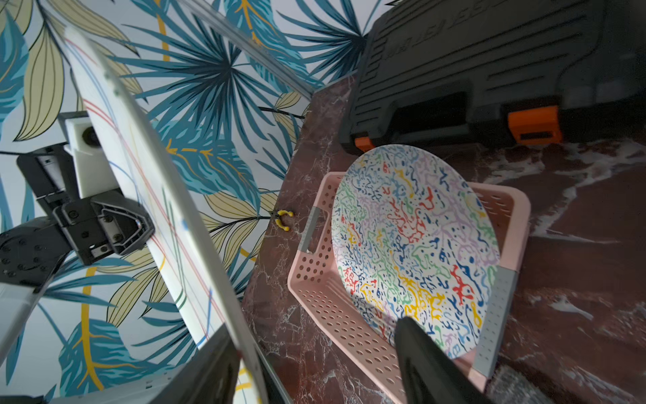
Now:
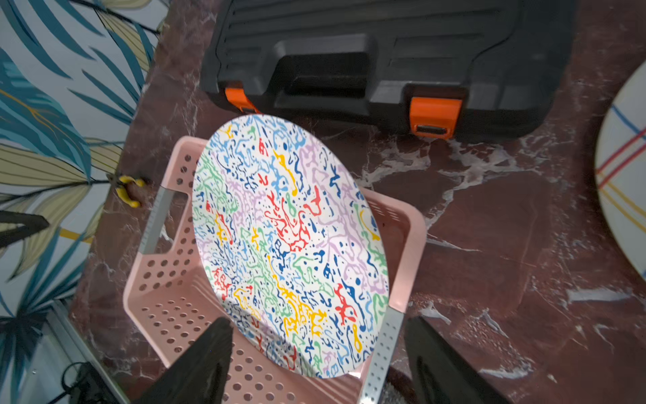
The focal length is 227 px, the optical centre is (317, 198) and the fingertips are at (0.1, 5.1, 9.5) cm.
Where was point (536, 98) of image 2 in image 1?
[632, 86]
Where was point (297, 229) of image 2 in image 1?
[414, 223]
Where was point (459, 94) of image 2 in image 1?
[553, 101]
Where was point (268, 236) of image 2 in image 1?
[390, 234]
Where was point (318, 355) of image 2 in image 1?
[439, 338]
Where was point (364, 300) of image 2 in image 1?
[480, 276]
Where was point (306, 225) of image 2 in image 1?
[422, 219]
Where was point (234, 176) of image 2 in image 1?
[364, 192]
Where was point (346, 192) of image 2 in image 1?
[453, 186]
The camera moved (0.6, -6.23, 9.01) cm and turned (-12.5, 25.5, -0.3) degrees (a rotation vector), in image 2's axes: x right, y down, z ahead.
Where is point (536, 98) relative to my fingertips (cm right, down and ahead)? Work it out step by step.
In image 1: (632, 86)
Lens distortion: small
Without the rotation = (632, 86) rotated by (12.5, -25.5, 0.3) degrees = (458, 74)
Parallax in x = 458 - 536 = -78 px
Pixels from centre = 458 - 317 = 141 px
Depth = (focal length × move right - pixels from centre × move ahead) / parallax = (227 × 0.6 - 141 × 9.01) / (-78) = (136.2 - 1270.41) / (-78) = -1134.21 / (-78) = 14.5 cm
Right of the camera ≈ 14.0 cm
Down from the camera ≈ -6.0 cm
Offset = (right, down, depth) - fingertips = (14.0, -6.0, 14.5) - (0.1, 5.1, 9.5) = (13.9, -11.1, 5.0) cm
Would the fingertips close on that exact spot? no
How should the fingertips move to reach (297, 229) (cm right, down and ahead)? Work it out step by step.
In image 1: (414, 223)
Lens distortion: small
Without the rotation = (414, 223) rotated by (12.5, -25.5, 0.3) degrees = (307, 173)
Parallax in y = 173 - 229 = -56 px
Pixels from centre = 173 - 198 = -25 px
Depth = (focal length × move down - pixels from centre × move ahead) / parallax = (227 × (-6.23) - (-25) × 9.01) / (-56) = (-1414.21 - (-225.25)) / (-56) = -1188.96 / (-56) = 21.2 cm
Right of the camera ≈ -1.8 cm
Down from the camera ≈ 2.6 cm
Offset = (right, down, depth) - fingertips = (-1.8, 2.6, 21.2) - (0.1, 5.1, 9.5) = (-1.9, -2.5, 11.7) cm
Would the fingertips close on that exact spot? no
